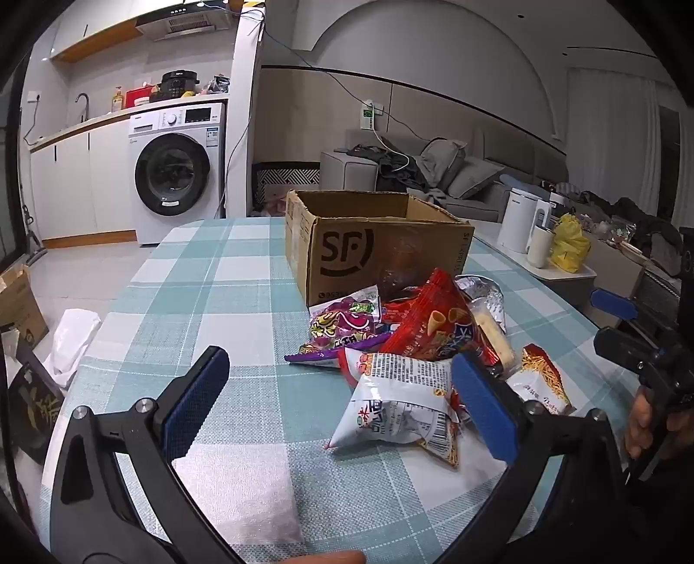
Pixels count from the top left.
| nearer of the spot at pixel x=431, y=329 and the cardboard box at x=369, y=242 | The spot at pixel x=431, y=329. |
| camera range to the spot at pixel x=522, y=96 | 240 cm. |
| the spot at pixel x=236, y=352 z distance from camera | 27 cm. |
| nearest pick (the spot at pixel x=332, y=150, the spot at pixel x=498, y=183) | The spot at pixel x=498, y=183. |
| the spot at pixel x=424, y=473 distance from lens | 16 cm. |
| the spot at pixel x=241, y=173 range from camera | 160 cm. |
